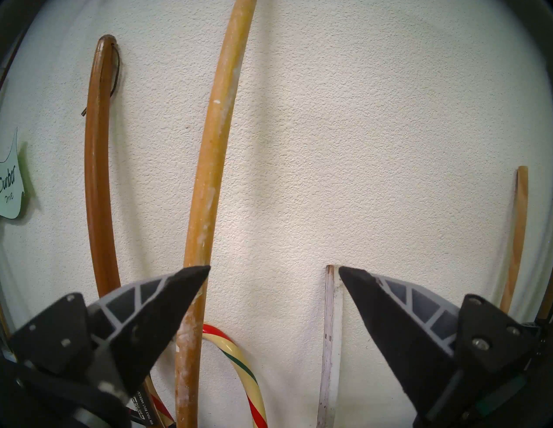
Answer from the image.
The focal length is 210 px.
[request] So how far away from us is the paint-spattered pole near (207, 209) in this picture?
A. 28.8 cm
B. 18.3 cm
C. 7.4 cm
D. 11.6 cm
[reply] B. 18.3 cm
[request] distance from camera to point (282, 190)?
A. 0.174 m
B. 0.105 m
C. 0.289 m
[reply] C. 0.289 m
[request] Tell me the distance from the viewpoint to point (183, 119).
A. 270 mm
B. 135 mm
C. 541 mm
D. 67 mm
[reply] A. 270 mm
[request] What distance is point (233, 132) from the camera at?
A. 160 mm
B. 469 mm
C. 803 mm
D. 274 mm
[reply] D. 274 mm
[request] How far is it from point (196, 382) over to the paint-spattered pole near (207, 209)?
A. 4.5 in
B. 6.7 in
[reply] B. 6.7 in
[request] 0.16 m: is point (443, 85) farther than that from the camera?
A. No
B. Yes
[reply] B. Yes
